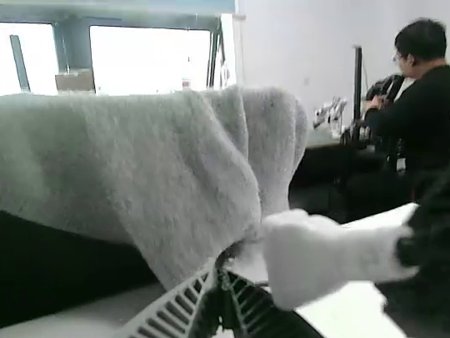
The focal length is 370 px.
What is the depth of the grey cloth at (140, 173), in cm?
35.6
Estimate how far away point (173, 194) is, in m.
0.37
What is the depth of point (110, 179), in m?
0.35
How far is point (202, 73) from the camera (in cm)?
264.5
